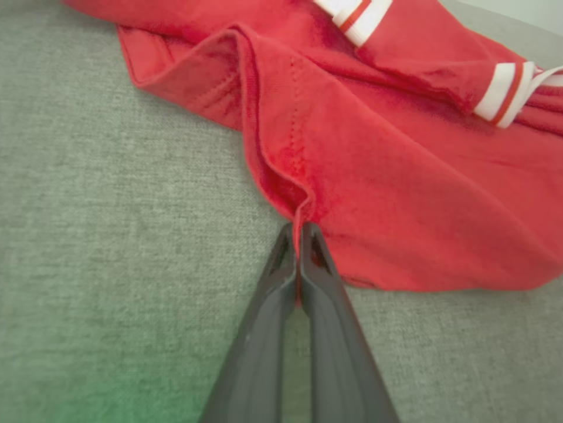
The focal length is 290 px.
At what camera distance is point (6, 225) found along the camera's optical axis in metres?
0.082

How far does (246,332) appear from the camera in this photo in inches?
2.50

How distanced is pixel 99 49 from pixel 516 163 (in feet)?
0.629

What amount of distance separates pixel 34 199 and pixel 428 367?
0.130 m

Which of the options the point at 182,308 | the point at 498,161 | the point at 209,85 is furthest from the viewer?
the point at 498,161

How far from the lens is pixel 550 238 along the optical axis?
4.31 inches

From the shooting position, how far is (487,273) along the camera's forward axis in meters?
0.097

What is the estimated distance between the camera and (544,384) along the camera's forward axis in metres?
0.091

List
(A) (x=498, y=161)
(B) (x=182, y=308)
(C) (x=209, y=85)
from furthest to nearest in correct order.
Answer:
(A) (x=498, y=161) > (C) (x=209, y=85) > (B) (x=182, y=308)

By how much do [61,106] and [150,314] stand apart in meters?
0.082

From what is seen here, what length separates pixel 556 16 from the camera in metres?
0.442

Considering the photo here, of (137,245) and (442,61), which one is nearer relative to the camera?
(137,245)

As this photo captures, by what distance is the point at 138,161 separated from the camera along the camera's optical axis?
0.321ft

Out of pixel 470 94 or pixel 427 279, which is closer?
pixel 427 279

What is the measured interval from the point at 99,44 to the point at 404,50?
136 millimetres

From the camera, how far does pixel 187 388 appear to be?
7.4 cm

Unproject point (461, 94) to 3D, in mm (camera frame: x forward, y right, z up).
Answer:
(120, 79, 51)

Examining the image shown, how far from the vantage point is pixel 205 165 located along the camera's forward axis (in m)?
0.102

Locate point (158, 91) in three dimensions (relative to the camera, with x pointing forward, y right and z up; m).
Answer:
(0.106, -0.046, 0.044)

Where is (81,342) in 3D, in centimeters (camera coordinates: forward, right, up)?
(7.4, -5.1, -3.3)

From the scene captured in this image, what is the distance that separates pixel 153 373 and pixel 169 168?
6.1 cm
